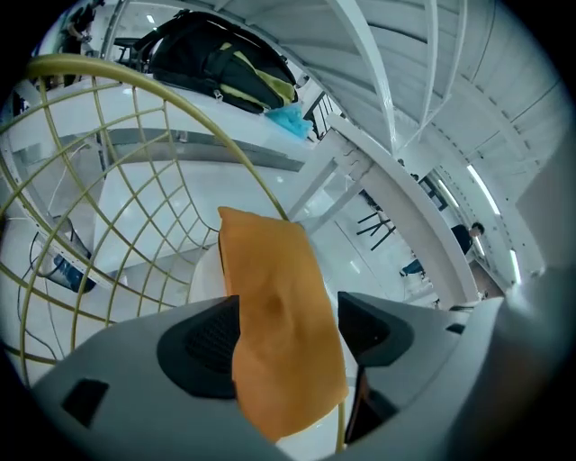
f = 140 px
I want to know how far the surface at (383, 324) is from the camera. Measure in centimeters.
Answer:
about 4.1 cm
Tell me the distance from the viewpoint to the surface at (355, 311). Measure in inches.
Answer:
about 2.4 in
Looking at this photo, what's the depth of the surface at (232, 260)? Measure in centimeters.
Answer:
about 16.3 cm
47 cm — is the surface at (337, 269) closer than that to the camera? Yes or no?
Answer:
no
